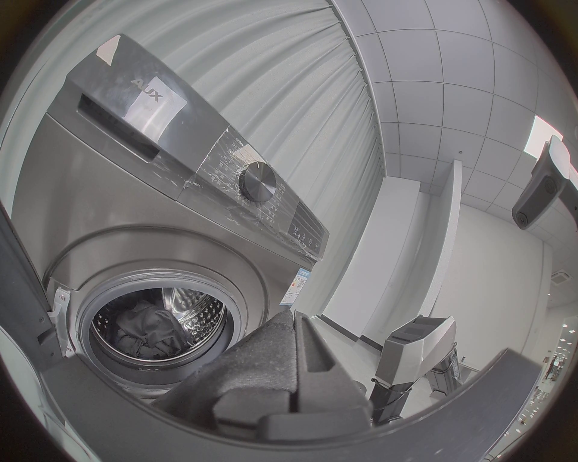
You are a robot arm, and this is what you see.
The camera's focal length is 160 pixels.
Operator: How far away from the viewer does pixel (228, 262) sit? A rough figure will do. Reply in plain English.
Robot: From the lens, pixel (228, 262) is about 0.25 metres away.
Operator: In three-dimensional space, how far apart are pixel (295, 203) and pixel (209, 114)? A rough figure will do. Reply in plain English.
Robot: The distance from pixel (295, 203) to pixel (209, 114) is 0.21 metres.
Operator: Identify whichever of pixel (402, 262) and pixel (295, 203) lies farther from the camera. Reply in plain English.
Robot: Given pixel (402, 262) and pixel (295, 203), the farther one from the lens is pixel (402, 262).
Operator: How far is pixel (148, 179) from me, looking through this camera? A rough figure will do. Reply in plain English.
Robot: Pixel (148, 179) is at a depth of 0.13 metres.
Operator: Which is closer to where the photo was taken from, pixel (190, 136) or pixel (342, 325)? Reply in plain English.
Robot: The nearer to the camera, of pixel (190, 136) and pixel (342, 325), is pixel (190, 136).
